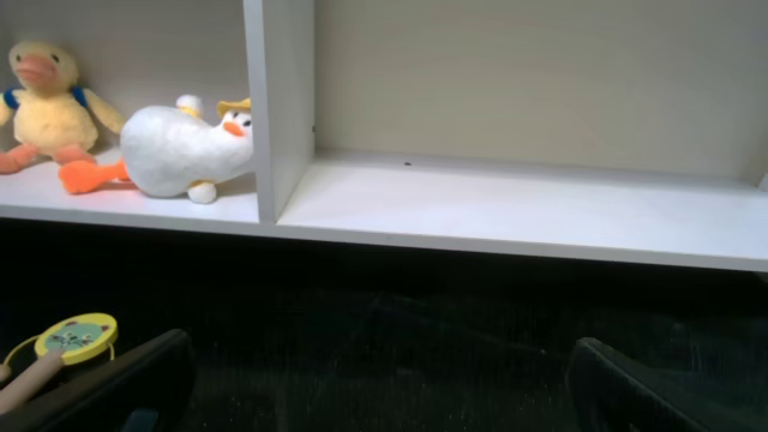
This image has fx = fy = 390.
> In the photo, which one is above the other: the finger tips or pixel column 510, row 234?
Pixel column 510, row 234
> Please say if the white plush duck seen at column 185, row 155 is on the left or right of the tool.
Left
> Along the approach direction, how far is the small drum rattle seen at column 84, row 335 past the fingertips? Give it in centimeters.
13.7 cm
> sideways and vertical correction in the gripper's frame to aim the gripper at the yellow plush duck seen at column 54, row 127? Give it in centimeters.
Left by 32.8 cm; down by 2.8 cm
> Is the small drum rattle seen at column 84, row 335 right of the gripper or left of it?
Left
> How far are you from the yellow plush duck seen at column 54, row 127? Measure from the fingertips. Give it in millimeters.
446 mm
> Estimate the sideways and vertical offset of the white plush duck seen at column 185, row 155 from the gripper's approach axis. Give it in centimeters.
Left by 15.9 cm; down by 2.7 cm
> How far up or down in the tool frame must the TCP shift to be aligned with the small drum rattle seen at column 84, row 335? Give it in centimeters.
Down by 14.0 cm
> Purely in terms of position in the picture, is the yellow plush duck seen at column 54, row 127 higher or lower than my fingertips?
Higher
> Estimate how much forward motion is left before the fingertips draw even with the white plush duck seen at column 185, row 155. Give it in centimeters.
21.8 cm
